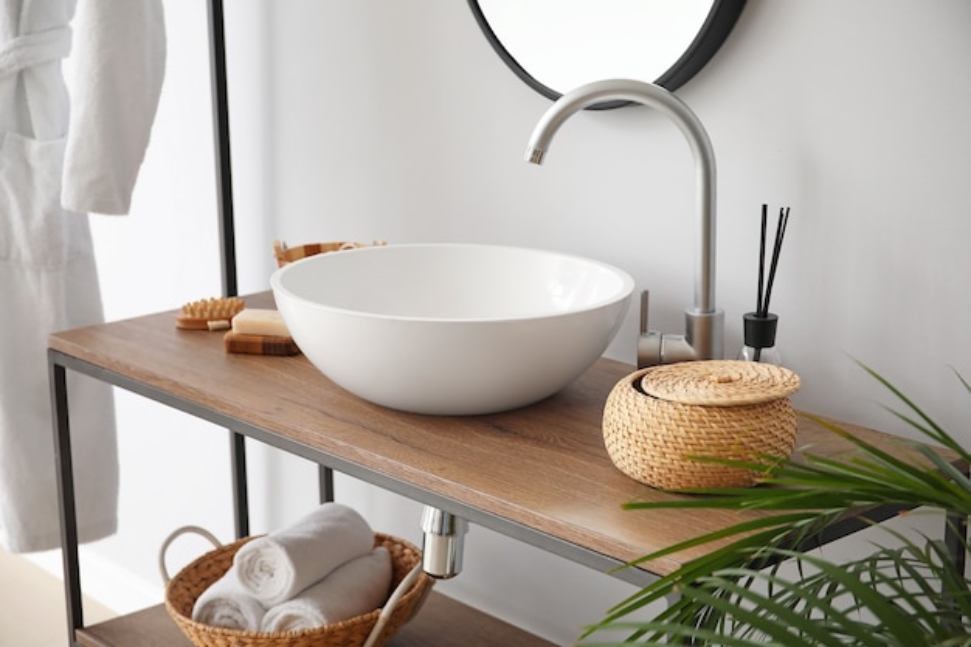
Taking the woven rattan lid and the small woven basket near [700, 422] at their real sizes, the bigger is the small woven basket.
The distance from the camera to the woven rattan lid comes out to 6.5 ft.
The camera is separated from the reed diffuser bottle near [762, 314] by 7.2 ft.
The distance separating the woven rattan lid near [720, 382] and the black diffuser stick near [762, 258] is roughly 0.8 ft.
